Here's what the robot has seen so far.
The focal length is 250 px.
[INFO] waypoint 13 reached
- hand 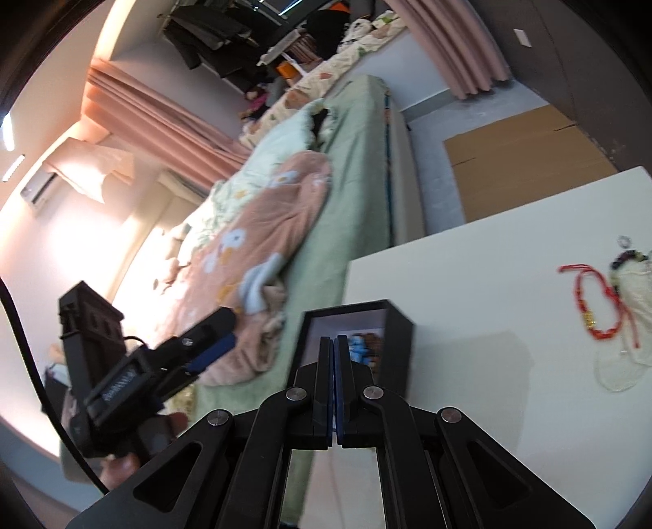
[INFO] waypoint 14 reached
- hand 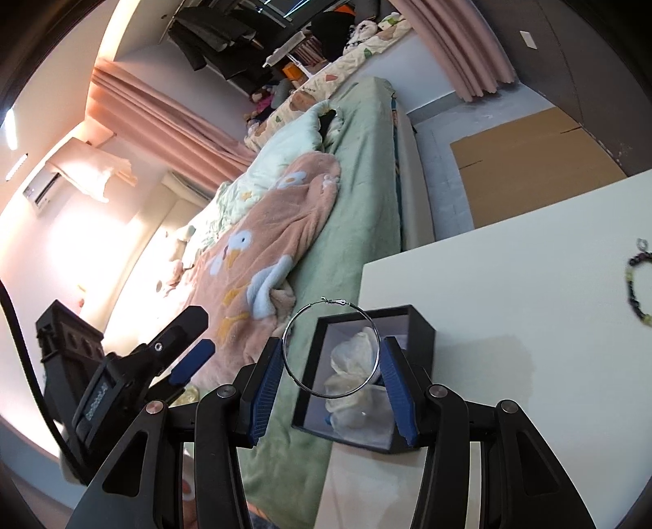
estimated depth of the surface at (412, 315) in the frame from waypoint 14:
0.18 m
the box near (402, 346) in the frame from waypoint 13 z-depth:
0.20 m
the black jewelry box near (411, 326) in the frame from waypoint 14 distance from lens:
0.18 m
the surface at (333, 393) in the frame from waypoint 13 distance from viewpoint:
0.08 m
